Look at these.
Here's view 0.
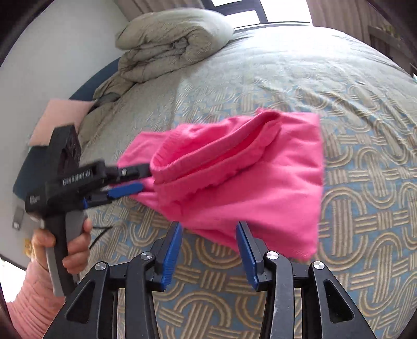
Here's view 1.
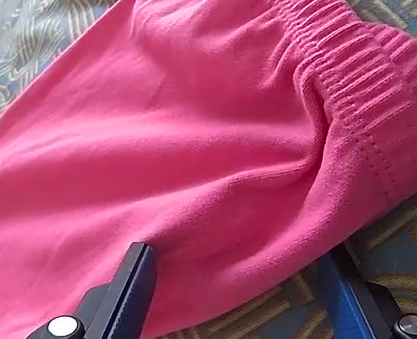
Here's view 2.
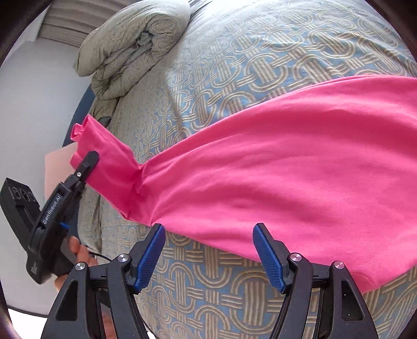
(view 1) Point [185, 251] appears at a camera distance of 12 centimetres.
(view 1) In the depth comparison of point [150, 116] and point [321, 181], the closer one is point [321, 181].
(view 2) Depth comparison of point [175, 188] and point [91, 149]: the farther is point [175, 188].
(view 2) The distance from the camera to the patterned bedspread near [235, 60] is 23 centimetres.
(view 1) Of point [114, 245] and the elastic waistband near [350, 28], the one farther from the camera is point [114, 245].
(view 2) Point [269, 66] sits 18 centimetres from the camera.
